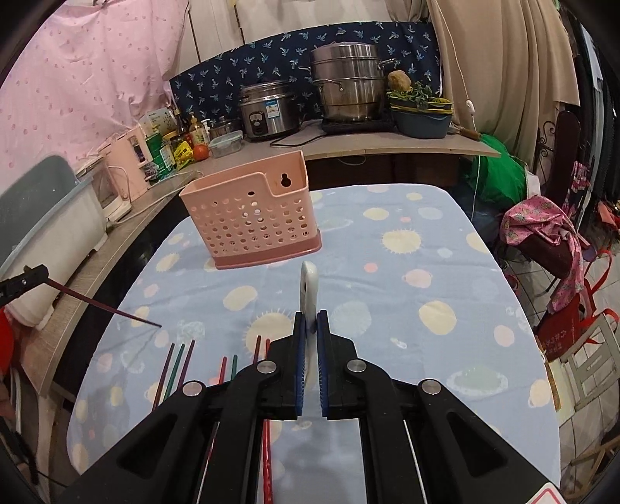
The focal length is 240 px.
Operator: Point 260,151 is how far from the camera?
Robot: Estimated at 812 millimetres.
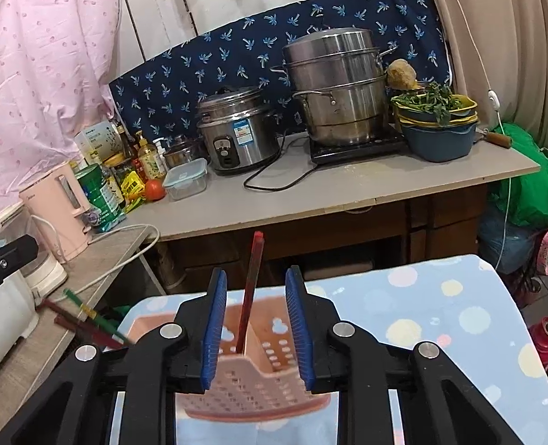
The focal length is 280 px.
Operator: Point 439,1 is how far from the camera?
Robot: Estimated at 646 millimetres.
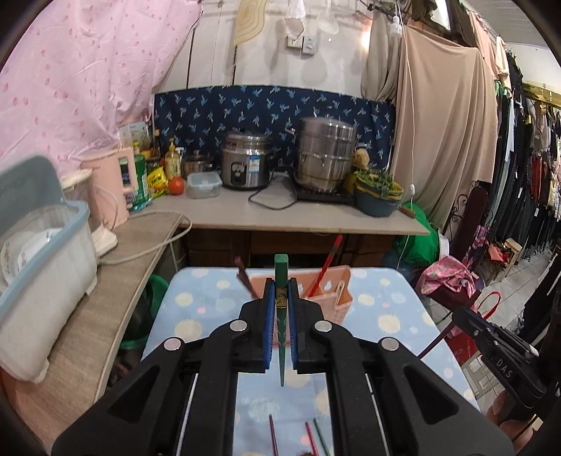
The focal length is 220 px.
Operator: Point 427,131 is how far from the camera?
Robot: Estimated at 996 millimetres.
